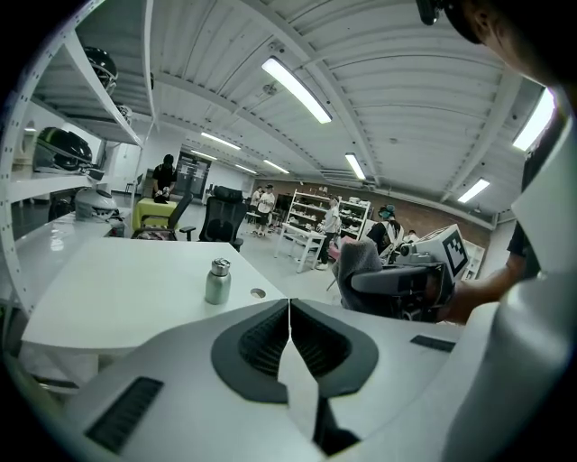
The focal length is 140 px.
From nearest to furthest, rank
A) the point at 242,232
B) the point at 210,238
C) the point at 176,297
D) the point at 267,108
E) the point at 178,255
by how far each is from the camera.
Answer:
the point at 176,297, the point at 178,255, the point at 210,238, the point at 267,108, the point at 242,232

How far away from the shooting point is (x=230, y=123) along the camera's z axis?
287.3cm

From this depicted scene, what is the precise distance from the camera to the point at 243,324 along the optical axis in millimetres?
70

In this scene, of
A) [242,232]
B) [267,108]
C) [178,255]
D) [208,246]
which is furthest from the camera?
[242,232]

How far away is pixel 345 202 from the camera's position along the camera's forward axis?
162.59 inches

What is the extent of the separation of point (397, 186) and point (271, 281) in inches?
178.55

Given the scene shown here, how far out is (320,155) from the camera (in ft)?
12.018

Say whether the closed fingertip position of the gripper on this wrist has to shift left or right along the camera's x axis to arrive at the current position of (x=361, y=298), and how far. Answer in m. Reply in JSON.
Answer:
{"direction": "right", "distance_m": 0.084}

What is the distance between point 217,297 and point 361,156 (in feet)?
12.768

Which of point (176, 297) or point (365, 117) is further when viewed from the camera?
point (365, 117)

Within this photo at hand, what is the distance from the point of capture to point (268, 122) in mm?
2640

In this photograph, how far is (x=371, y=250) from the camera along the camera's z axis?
0.156 metres

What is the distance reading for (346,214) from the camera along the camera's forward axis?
412.5cm

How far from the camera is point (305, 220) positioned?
4949 millimetres

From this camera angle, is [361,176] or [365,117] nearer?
[365,117]

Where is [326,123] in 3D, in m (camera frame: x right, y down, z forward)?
(0.764, -2.151, 2.185)

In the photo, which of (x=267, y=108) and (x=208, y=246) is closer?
(x=208, y=246)

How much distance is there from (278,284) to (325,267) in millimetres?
1512

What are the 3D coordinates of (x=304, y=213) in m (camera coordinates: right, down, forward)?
(0.619, -0.738, 5.010)

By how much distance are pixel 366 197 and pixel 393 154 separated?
6.245 feet

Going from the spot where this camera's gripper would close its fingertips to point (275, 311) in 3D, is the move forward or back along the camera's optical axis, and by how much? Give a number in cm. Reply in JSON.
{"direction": "back", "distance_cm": 2.3}

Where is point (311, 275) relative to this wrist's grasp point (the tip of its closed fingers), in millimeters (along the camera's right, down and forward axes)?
(459, 778, 2472)

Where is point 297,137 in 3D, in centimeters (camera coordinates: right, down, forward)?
(24.0, -243.6, 305.2)

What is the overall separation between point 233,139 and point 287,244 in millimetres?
3981

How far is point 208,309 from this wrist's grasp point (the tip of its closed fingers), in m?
0.364

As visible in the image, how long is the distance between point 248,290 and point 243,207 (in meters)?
1.307

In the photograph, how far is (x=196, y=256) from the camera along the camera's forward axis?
1.937 ft
